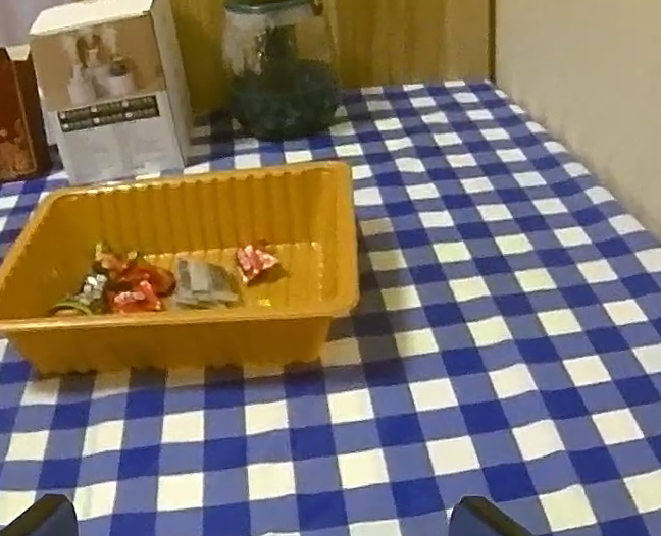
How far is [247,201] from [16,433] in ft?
0.913

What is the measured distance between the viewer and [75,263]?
0.651m

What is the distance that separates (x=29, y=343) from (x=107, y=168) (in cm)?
34.0

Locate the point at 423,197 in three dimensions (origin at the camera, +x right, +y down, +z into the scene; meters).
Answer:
(0.089, -0.068, 0.724)

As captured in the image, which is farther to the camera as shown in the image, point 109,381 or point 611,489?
point 109,381

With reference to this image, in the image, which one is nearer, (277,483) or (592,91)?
(277,483)

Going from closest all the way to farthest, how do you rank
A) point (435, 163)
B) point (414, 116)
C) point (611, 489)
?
1. point (611, 489)
2. point (435, 163)
3. point (414, 116)

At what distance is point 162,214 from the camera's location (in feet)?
2.161

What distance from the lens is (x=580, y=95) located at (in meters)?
0.746

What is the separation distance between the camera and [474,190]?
73.1 centimetres

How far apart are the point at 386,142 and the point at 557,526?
1.713 feet

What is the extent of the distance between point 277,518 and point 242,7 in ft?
1.845

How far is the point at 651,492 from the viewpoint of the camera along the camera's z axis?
1.334 feet

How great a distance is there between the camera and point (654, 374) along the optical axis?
0.492 meters

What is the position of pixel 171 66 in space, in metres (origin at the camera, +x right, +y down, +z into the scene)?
(-0.173, -0.226, 0.817)

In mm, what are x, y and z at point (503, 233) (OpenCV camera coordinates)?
(152, -31, 660)

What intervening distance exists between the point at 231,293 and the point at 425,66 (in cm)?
52.6

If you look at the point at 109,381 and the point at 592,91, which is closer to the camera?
the point at 109,381

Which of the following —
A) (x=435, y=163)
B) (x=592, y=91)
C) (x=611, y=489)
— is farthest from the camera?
(x=435, y=163)

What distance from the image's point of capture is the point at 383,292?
59.6 centimetres

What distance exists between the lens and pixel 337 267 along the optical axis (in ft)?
1.699

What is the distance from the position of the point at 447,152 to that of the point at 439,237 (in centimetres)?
17.5

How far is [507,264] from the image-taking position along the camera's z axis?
0.619m
